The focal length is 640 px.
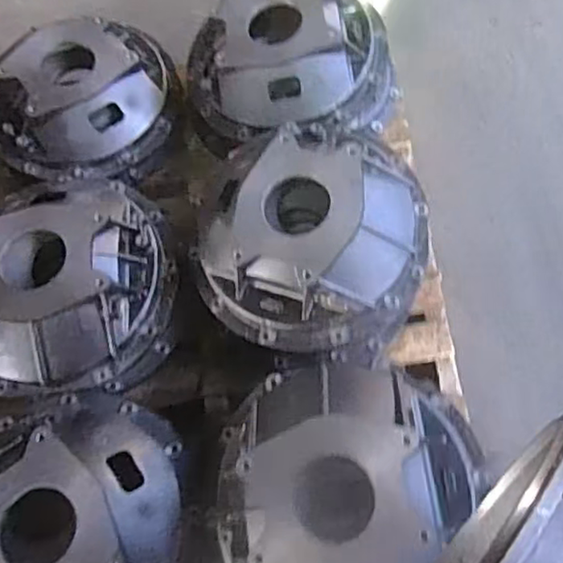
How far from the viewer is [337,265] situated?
42.17 inches

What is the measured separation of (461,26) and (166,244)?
1025mm

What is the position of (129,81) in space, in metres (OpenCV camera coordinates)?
(-0.332, -0.441, 1.412)

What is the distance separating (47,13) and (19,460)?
1.324 meters

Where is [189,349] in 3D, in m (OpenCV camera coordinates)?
(-0.189, 0.139, 1.359)

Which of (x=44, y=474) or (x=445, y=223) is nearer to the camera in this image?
(x=44, y=474)

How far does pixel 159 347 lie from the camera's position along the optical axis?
125.4cm

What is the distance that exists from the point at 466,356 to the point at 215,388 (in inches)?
21.79

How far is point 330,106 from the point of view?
131.9 centimetres

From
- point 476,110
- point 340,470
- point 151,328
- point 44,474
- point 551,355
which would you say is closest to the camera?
point 340,470

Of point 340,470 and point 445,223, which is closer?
point 340,470

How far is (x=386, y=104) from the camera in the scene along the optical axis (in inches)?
57.36

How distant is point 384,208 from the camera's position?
43.26 inches

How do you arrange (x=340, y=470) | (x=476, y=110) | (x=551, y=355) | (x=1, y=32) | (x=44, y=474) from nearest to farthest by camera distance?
(x=340, y=470), (x=44, y=474), (x=551, y=355), (x=476, y=110), (x=1, y=32)

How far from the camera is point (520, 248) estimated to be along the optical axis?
4.775ft

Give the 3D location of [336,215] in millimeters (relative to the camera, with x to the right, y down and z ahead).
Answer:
(93, -112, 1074)

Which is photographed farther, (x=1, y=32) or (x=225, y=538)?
(x=1, y=32)

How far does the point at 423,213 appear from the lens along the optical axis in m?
1.154

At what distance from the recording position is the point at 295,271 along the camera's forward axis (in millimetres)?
1079

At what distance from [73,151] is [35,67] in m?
0.207

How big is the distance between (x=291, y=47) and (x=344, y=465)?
83.2 cm

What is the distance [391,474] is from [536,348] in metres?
0.630

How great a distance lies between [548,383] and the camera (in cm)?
135.2
